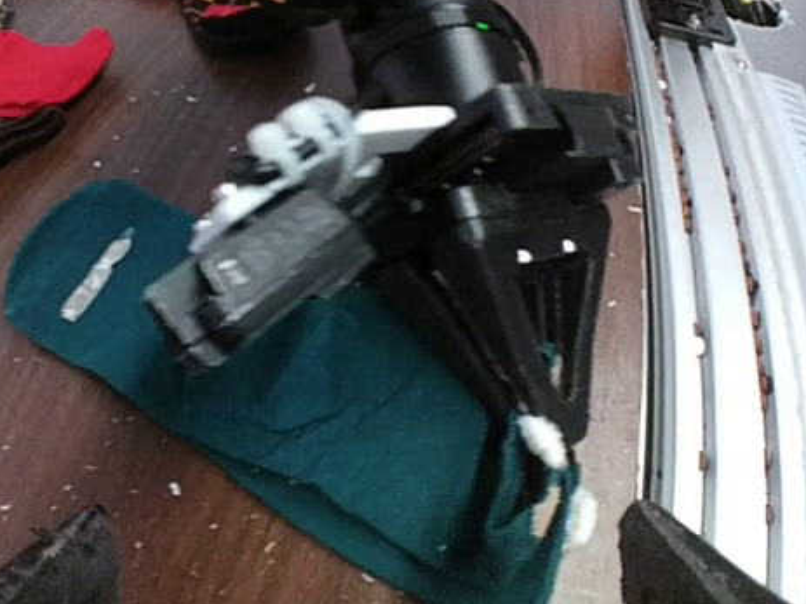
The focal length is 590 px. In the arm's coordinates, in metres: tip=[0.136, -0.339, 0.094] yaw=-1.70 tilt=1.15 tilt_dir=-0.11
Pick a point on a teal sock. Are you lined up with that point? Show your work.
Teal sock: at (335, 418)
Spot straight below the gripper: (380, 598)
Error right in the image ≈ -0.015 m
Error up in the image ≈ 0.060 m
Image right, in the arm's axes = (cos(yaw), sin(yaw)) = (cos(-1.70), sin(-1.70)) = (-0.129, -0.992)
Image up, in the arm's axes = (-sin(yaw), cos(yaw)) = (0.992, -0.129)
Move = error right × image right + error up × image up = -0.015 × (-0.129, -0.992) + 0.060 × (0.992, -0.129) = (0.061, 0.007) m
Goal = tip + move = (0.136, -0.339) + (0.061, 0.007) = (0.197, -0.332) m
Length of the move = √(0.061² + 0.007²) = 0.061 m
Lined up (within 0.02 m)? 0.061 ≥ 0.02, so no
